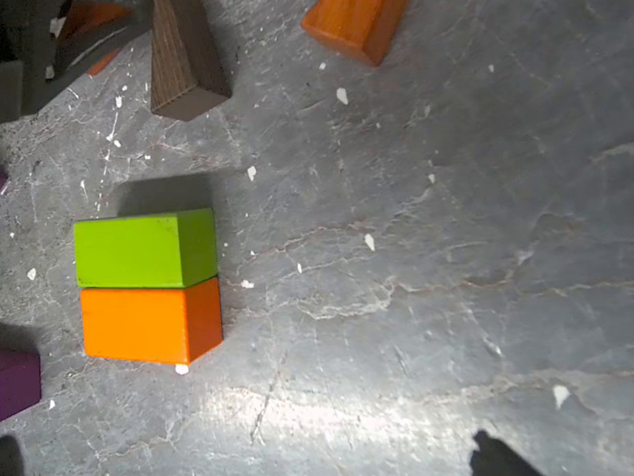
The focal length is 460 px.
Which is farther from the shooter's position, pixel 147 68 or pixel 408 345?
pixel 147 68

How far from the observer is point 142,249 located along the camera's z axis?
19.1cm

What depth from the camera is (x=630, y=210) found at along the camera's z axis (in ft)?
0.537

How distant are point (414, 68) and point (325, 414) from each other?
13.8cm

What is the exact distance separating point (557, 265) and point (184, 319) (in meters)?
0.140

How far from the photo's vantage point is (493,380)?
18.3 cm

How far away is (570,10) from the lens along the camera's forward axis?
16.2 centimetres

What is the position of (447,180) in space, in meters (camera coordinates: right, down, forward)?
(0.047, -0.021, 0.179)

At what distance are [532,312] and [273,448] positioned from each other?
121mm

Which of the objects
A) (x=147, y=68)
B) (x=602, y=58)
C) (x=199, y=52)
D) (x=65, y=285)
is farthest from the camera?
(x=65, y=285)

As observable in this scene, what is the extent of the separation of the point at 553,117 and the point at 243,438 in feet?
0.584

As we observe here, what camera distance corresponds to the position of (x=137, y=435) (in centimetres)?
24.0

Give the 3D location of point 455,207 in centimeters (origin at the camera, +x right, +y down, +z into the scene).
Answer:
(5.0, -1.1, 17.9)

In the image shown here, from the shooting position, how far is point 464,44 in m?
0.172

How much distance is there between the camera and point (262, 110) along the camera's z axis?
0.654 feet

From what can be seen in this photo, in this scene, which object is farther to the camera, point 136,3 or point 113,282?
point 113,282

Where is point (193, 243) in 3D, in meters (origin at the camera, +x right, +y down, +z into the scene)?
(-0.055, 0.002, 0.194)

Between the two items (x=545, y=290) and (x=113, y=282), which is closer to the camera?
(x=545, y=290)

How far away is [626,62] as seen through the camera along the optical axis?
0.159 meters

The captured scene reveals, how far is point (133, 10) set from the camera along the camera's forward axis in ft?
0.577

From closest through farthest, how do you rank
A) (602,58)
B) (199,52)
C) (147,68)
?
(602,58)
(199,52)
(147,68)

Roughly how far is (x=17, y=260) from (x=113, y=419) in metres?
0.106

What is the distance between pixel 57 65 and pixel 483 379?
0.200 meters
